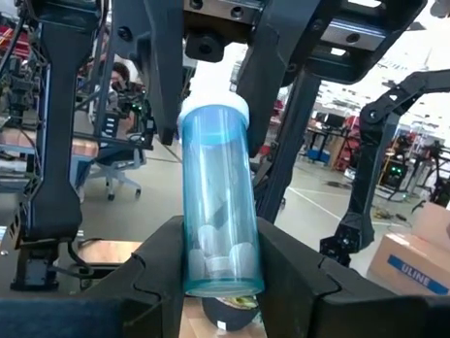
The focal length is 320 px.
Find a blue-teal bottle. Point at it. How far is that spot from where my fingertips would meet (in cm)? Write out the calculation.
Where the fingertips would meet: at (223, 232), depth ≈ 11.0 cm
Blue-teal bottle: at (215, 202), depth ≈ 9.5 cm
Ahead = object depth − fingertip depth = 9.5 − 11.0 = -1.5 cm
Right of the fingertips ≈ -0.4 cm
Down from the fingertips ≈ -1.2 cm
Straight-line distance = √(ahead² + right² + down²) = √((-1.5)² + (-0.4)² + (-1.2)²) = 2.0 cm
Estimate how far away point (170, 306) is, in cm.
6.4
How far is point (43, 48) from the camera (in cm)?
37.9
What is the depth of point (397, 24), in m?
0.157
